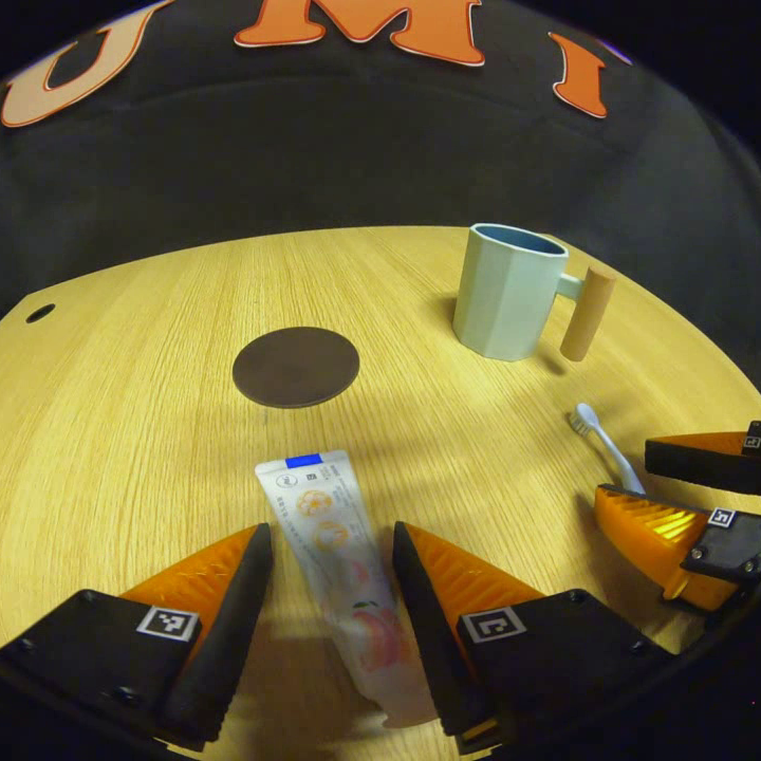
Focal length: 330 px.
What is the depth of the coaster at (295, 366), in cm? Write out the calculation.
Physical span ≈ 8.9 cm
Edges: (233, 367), (359, 367)
Span in pixels = 359 − 233 = 126 px
Depth = focal length × physical span / span in pixels = 330 × 8.9 / 126 = 23.3 cm
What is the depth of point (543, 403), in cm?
19.2
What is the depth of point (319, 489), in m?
0.15
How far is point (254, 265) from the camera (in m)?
0.38
